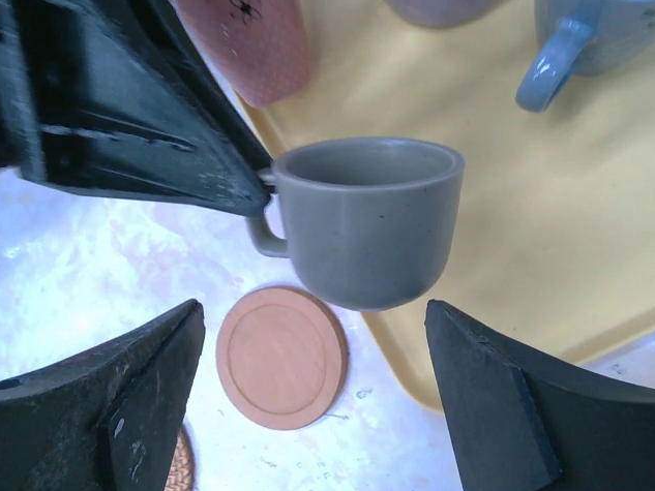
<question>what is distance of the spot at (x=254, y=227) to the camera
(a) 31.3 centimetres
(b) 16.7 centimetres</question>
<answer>(b) 16.7 centimetres</answer>
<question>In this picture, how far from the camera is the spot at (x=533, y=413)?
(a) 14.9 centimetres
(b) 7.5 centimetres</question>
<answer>(b) 7.5 centimetres</answer>
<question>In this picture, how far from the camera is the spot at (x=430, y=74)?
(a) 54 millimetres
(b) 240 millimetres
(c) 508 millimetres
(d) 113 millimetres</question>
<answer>(b) 240 millimetres</answer>
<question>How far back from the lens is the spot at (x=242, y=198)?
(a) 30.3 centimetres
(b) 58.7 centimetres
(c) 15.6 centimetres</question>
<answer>(c) 15.6 centimetres</answer>
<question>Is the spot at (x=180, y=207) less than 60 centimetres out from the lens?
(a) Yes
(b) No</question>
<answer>(a) Yes</answer>
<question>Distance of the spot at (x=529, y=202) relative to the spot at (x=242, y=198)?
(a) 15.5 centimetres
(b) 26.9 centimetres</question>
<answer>(a) 15.5 centimetres</answer>
